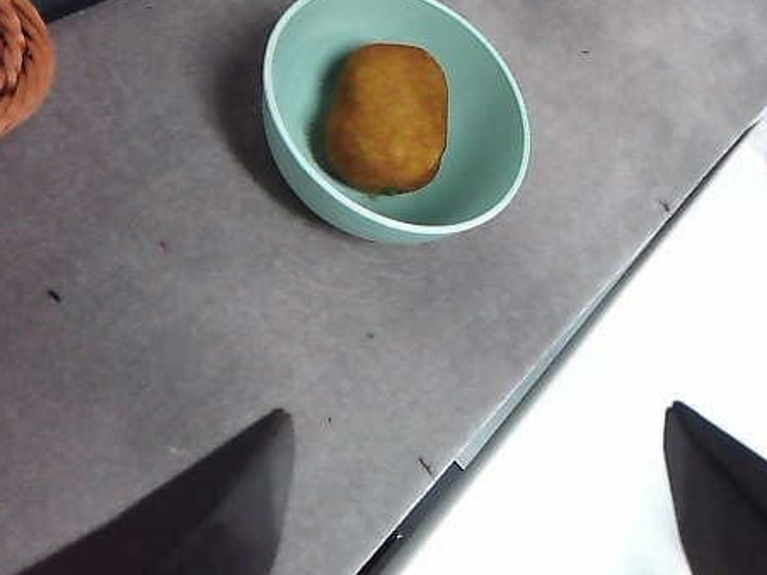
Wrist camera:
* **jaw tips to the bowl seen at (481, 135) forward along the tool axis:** 26 centimetres
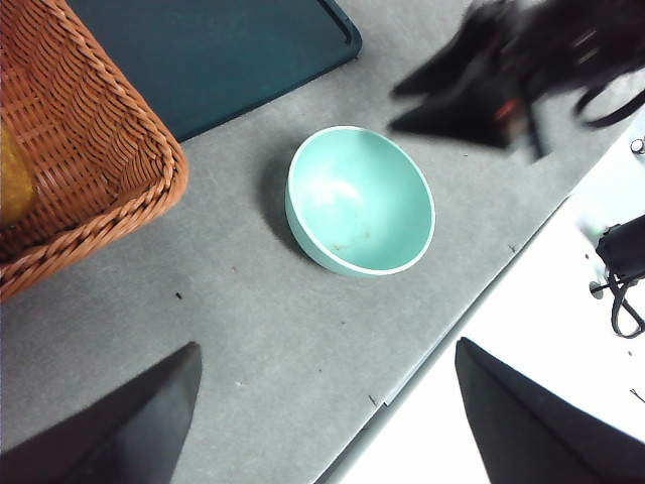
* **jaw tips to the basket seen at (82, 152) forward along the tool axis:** 21 centimetres
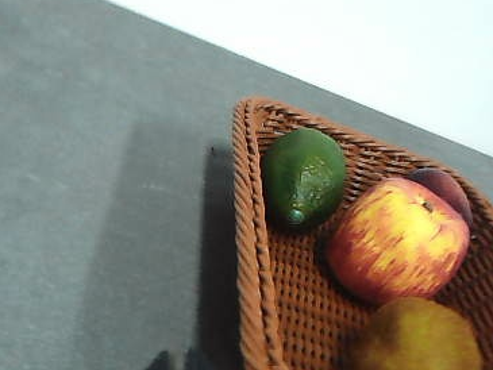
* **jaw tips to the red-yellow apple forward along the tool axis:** 20 centimetres
